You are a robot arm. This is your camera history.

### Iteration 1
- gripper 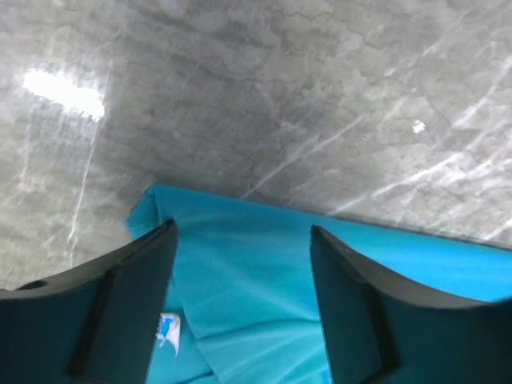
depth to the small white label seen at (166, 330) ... 7.5 inches
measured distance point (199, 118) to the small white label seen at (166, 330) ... 5.3 inches
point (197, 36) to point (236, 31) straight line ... 0.6 inches

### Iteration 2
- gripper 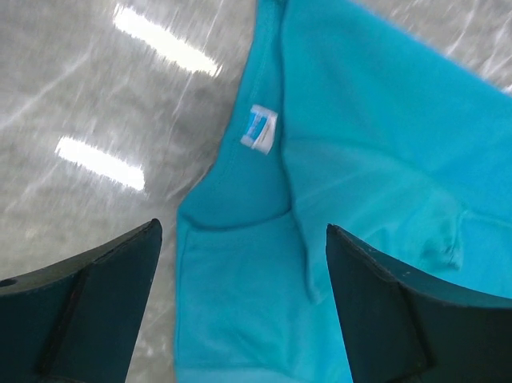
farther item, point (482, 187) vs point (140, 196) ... point (482, 187)

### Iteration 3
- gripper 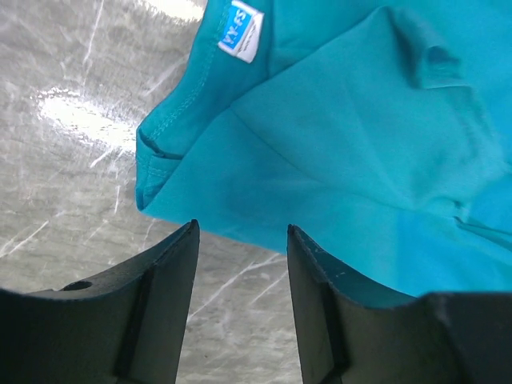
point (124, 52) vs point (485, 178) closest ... point (124, 52)
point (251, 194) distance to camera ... 8.1 inches
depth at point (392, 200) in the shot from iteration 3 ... 8.3 inches
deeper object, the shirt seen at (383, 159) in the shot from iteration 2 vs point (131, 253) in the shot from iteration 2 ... the shirt seen at (383, 159) in the shot from iteration 2
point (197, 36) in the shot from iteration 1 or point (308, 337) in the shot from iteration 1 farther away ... point (308, 337) in the shot from iteration 1
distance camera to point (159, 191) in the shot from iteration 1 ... 5.7 inches
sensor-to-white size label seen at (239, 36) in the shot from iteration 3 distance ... 6.7 inches
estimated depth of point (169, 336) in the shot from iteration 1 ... 7.7 inches
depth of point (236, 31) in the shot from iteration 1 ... 4.6 inches
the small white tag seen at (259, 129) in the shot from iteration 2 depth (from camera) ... 8.8 inches
